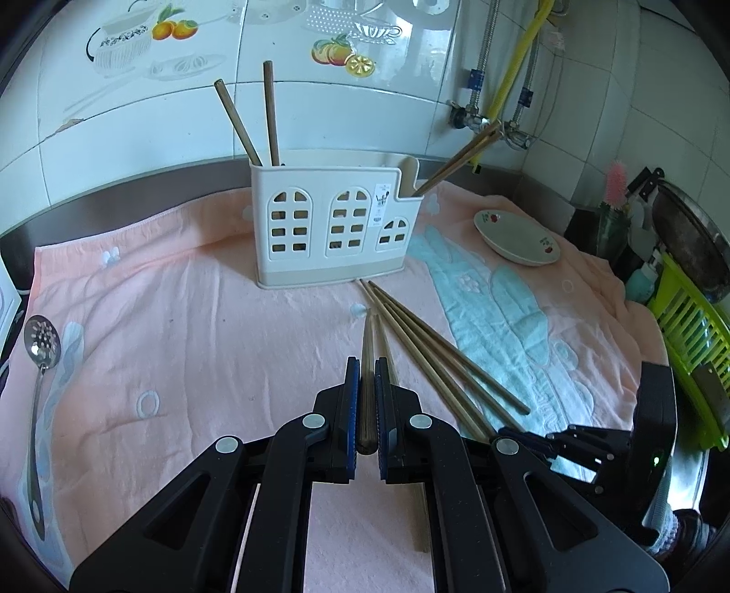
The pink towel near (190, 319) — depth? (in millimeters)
around 251 mm

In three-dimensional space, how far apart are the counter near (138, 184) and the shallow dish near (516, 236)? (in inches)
around 25.7 in

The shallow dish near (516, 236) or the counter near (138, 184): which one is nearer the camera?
the counter

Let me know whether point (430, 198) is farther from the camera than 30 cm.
yep

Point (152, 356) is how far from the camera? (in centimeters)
around 20.7 cm

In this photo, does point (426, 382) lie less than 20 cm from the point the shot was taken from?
nope

